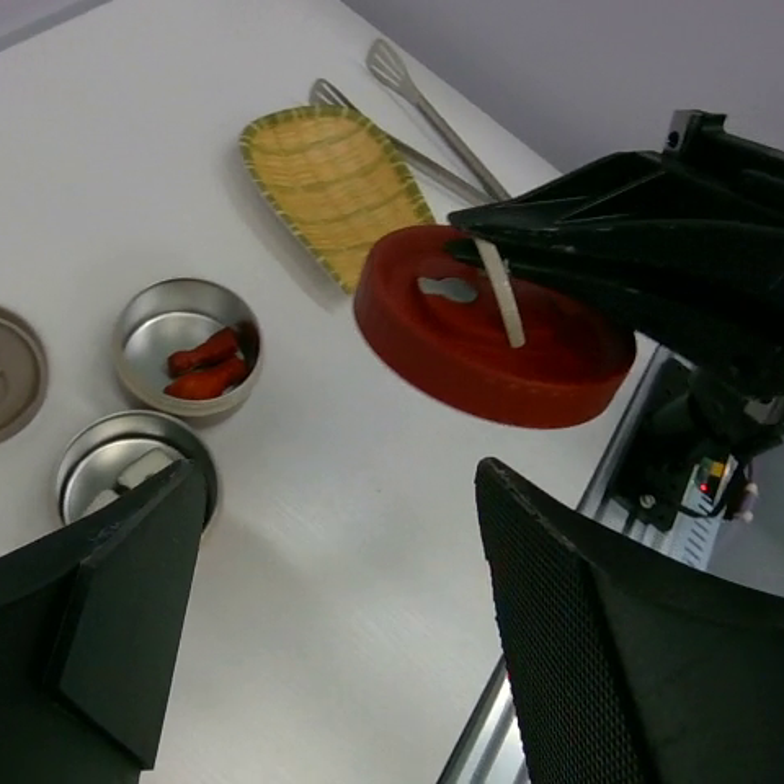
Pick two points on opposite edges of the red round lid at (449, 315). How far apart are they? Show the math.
True size ~ 10.5 cm
Edges: (365, 267), (605, 406)
Apparent size = sqrt((605 - 365)**2 + (406 - 267)**2) = 277 px
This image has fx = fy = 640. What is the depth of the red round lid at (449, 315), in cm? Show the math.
Depth = focal length * true size / apparent size = 640 * 10.5 / 277 = 24.3 cm
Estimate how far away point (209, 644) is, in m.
0.45
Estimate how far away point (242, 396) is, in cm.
48.8
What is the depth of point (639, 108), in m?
0.73
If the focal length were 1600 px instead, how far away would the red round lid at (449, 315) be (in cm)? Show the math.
Depth = focal length * true size / apparent size = 1600 * 10.5 / 277 = 60.6 cm
